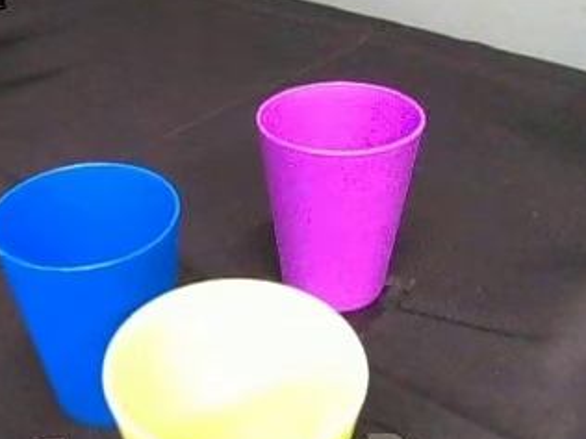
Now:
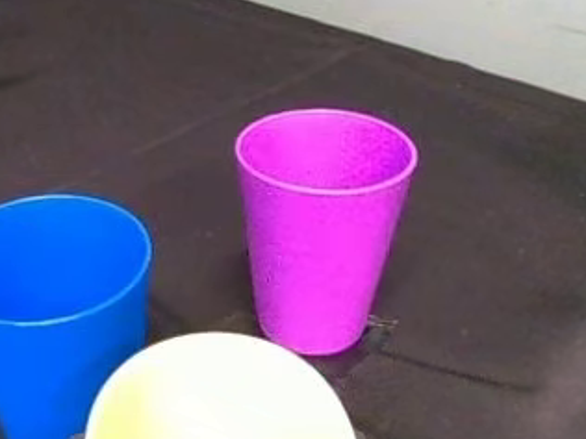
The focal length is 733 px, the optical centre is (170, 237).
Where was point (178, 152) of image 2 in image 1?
[207, 134]
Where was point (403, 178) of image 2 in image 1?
[413, 139]
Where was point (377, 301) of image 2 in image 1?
[395, 260]
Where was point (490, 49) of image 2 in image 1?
[514, 31]
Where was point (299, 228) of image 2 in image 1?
[317, 188]
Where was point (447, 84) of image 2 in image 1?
[467, 63]
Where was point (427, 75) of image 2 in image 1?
[447, 55]
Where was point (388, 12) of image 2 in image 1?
out of view
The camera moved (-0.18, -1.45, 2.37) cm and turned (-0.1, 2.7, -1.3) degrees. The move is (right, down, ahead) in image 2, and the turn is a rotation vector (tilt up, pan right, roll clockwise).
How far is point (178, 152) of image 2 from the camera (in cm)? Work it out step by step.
Same point in image 1: (207, 134)
Lens distortion: small
Without the rotation = (207, 134) rotated by (0.1, -2.7, 1.3) degrees = (175, 133)
Disparity in y = 133 - 152 = -19 px
Pixels from centre = 133 - 237 = -104 px
Depth = (focal length * move down - pixels from centre * move ahead) / disparity = (733 * (-1.45) - (-104) * 2.37) / (-19) = (-1062.85 - (-246.48)) / (-19) = -816.37 / (-19) = 43.0 cm
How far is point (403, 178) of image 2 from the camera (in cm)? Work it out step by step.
Same point in image 1: (413, 139)
Lens distortion: small
Without the rotation = (413, 139) rotated by (0.1, -2.7, 1.3) degrees = (377, 144)
Disparity in y = 144 - 178 = -34 px
Pixels from centre = 144 - 237 = -93 px
Depth = (focal length * move down - pixels from centre * move ahead) / disparity = (733 * (-1.45) - (-93) * 2.37) / (-34) = (-1062.85 - (-220.41)) / (-34) = -842.44 / (-34) = 24.8 cm
